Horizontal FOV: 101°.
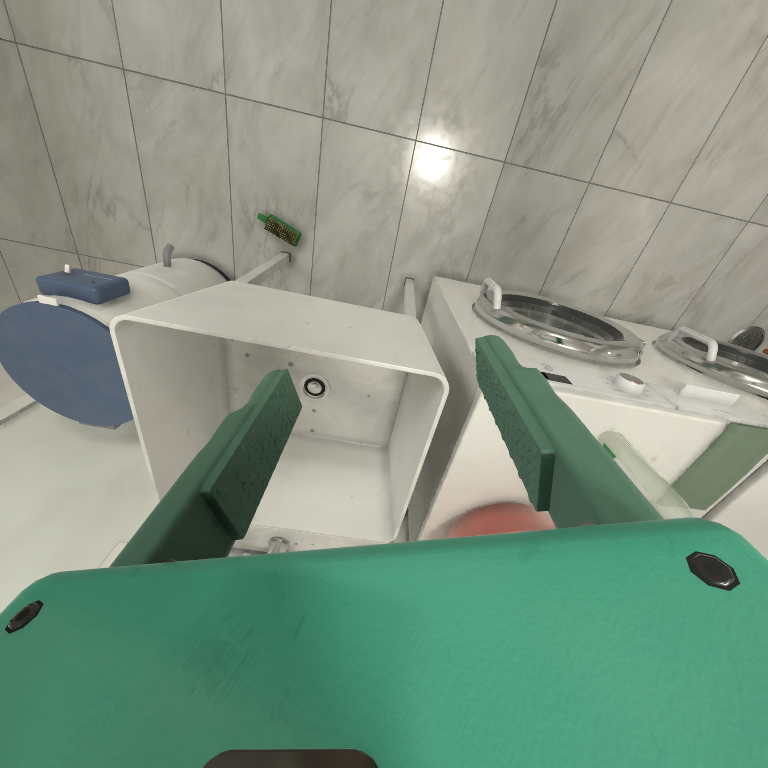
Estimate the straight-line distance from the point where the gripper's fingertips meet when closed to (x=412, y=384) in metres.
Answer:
0.657

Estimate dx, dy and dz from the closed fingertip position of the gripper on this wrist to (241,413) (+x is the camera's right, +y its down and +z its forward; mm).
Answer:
(-51, 17, -33)

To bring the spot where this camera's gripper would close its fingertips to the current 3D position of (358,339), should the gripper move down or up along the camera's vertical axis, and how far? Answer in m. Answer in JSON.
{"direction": "up", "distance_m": 0.078}

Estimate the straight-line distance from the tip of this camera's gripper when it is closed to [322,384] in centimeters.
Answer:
77.7

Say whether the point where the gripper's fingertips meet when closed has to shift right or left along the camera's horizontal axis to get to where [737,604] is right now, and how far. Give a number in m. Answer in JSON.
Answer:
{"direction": "right", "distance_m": 0.038}

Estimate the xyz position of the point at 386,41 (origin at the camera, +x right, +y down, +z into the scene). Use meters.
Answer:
(0.007, -1.016, 0.928)

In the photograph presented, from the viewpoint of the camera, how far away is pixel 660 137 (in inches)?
40.39

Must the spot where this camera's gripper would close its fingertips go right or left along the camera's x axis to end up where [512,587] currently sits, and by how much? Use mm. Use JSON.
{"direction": "right", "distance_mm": 16}

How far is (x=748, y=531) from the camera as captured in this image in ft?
2.384

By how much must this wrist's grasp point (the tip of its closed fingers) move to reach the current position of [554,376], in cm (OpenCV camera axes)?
(32.5, -0.8, 45.0)

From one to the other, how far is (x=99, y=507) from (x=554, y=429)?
112.9 cm

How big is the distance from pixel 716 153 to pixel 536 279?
64.1 cm

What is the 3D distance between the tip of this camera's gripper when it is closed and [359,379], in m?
0.748

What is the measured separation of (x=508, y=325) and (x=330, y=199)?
0.817 m

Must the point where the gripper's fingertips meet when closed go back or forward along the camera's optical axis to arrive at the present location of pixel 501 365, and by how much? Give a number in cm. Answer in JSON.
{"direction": "back", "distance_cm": 3.7}

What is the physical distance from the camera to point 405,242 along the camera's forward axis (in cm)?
120.8

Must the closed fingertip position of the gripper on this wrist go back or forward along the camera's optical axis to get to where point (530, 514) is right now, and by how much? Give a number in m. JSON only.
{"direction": "forward", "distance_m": 0.500}

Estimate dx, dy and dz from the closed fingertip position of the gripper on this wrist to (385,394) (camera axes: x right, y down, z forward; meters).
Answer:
(0.005, 0.037, 0.769)

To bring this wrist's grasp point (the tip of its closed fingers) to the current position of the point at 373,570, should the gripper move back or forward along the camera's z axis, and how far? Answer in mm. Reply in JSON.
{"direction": "back", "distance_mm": 103}

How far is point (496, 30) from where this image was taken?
0.911 m
